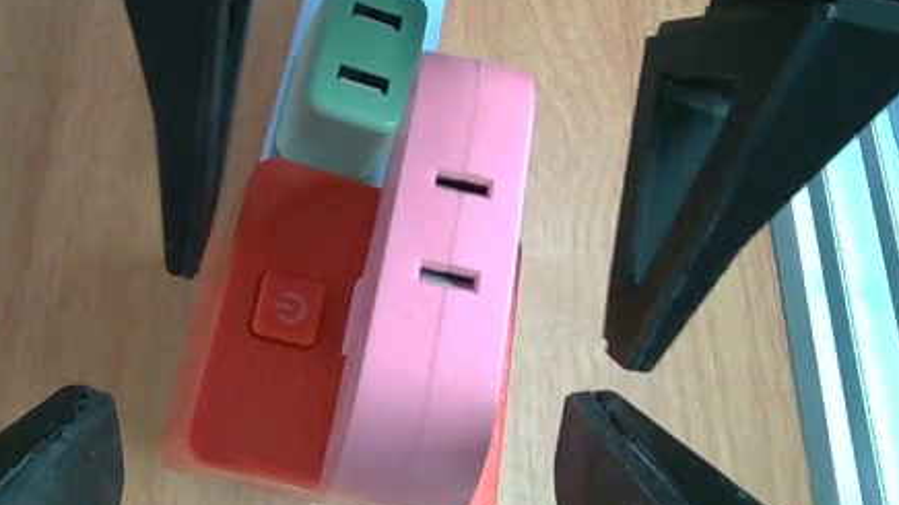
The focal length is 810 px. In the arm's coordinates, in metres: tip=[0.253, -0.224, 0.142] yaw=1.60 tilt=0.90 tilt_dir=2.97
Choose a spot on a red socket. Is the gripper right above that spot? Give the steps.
Red socket: at (271, 343)
Going straight down, the gripper lands at: (339, 434)
Error right in the image ≈ -0.001 m
Error up in the image ≈ 0.019 m
Image right, in the arm's axes = (cos(yaw), sin(yaw)) = (cos(1.60), sin(1.60)) = (-0.029, 1.000)
Image up, in the arm's axes = (-sin(yaw), cos(yaw)) = (-1.000, -0.029)
Move = error right × image right + error up × image up = -0.001 × (-0.029, 1.000) + 0.019 × (-1.000, -0.029) = (-0.019, -0.002) m
Target = tip + move = (0.253, -0.224) + (-0.019, -0.002) = (0.234, -0.226) m
Distance to move = √((-0.019)² + (-0.002)²) = 0.019 m
Lined up (within 0.02 m)? 0.019 < 0.02, so yes
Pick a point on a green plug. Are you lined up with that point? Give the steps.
Green plug: at (353, 73)
Going straight down, the gripper lands at: (339, 434)
Error right in the image ≈ 0.018 m
Error up in the image ≈ 0.086 m
Image right, in the arm's axes = (cos(yaw), sin(yaw)) = (cos(1.60), sin(1.60)) = (-0.029, 1.000)
Image up, in the arm's axes = (-sin(yaw), cos(yaw)) = (-1.000, -0.029)
Move = error right × image right + error up × image up = 0.018 × (-0.029, 1.000) + 0.086 × (-1.000, -0.029) = (-0.087, 0.016) m
Target = tip + move = (0.253, -0.224) + (-0.087, 0.016) = (0.166, -0.208) m
Distance to move = √((-0.087)² + 0.016²) = 0.088 m
Lined up (within 0.02 m)? 0.088 ≥ 0.02, so no
